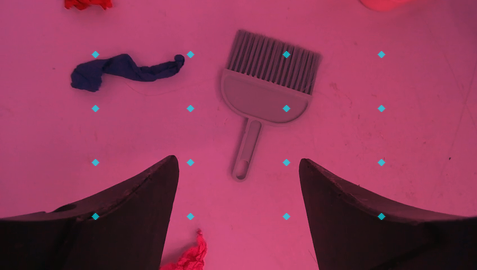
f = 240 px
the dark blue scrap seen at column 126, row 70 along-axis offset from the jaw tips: 18 centimetres
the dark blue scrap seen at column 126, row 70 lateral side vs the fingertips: left
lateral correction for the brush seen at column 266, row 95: right
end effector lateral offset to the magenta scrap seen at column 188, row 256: 6 centimetres left
